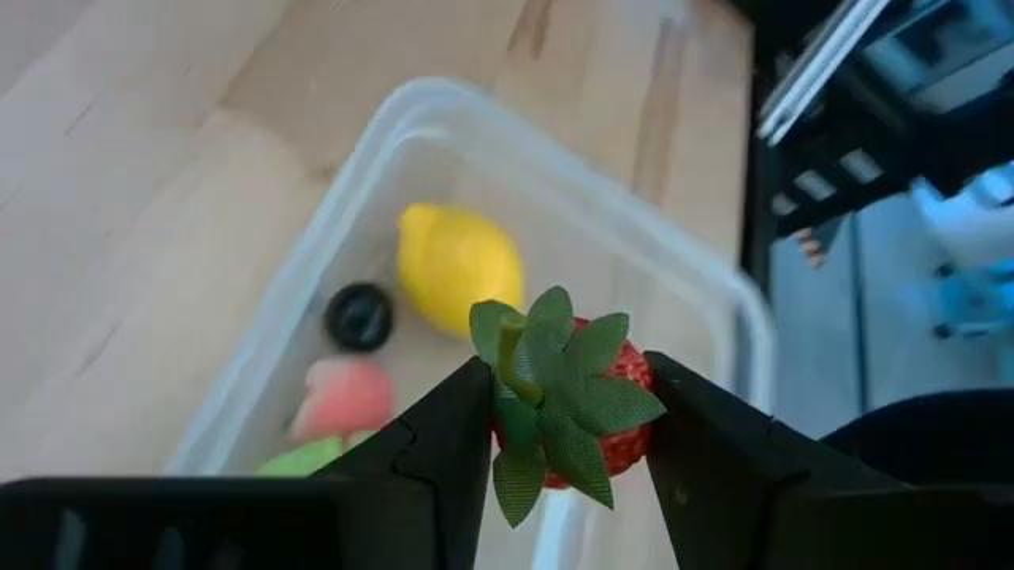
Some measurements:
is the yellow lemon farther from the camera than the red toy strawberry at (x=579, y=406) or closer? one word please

farther

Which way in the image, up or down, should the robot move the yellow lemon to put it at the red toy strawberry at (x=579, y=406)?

down

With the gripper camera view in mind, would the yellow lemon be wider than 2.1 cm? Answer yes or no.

yes

